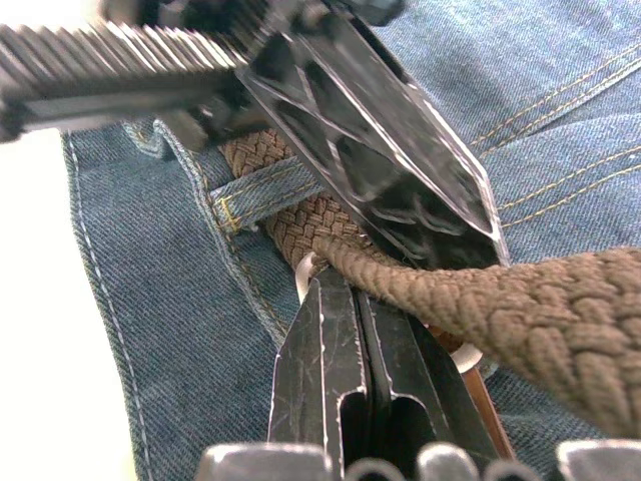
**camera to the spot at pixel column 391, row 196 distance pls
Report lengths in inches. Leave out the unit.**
3

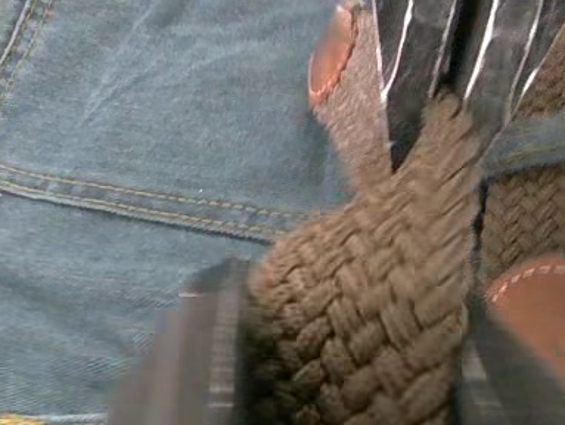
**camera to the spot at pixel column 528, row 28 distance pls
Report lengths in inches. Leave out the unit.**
3

